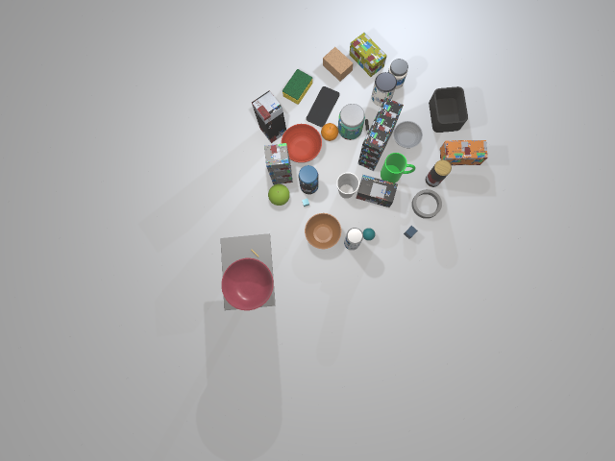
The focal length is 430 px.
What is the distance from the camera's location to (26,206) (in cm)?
152.0

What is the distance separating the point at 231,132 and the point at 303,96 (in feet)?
0.954

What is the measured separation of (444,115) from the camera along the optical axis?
153.3 centimetres

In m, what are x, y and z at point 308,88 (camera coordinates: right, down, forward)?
(0.005, -0.517, 1.569)

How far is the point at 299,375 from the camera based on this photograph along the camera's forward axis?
54.44 inches

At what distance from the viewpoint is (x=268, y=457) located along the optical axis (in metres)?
1.339

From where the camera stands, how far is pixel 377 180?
142.3 centimetres

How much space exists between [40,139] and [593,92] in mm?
1999

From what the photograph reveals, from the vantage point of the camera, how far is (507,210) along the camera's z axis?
1464 mm

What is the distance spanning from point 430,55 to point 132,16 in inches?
45.07

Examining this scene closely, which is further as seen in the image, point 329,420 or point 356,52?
point 356,52

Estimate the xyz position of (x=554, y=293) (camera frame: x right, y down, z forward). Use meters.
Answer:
(0.809, 0.206, 1.406)

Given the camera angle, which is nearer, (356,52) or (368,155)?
(368,155)

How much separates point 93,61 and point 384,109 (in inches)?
43.89

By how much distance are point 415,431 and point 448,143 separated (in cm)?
93.3

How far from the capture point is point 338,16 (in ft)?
5.335

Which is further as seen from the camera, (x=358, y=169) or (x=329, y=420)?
(x=358, y=169)

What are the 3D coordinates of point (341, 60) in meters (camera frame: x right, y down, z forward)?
(0.122, -0.605, 1.535)

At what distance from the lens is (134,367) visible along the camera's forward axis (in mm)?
1404

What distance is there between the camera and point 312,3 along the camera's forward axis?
1640 mm

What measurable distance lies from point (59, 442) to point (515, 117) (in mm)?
1874
